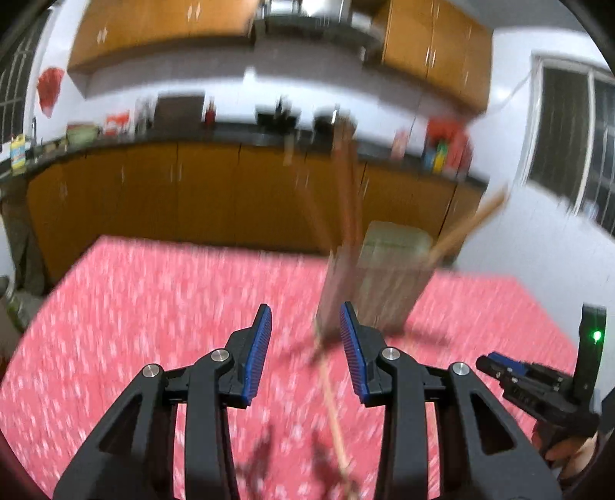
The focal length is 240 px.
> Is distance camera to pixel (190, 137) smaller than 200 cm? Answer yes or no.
yes
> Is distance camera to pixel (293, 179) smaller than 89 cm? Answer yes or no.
no
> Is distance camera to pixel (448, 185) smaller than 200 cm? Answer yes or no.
yes
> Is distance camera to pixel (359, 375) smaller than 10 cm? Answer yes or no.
yes
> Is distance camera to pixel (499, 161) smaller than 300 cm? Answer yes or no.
yes
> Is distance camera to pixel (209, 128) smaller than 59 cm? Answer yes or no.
no
